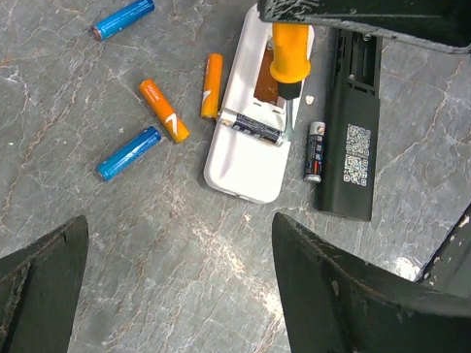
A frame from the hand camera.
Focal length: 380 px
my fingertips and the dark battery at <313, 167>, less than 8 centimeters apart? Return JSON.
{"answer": false}
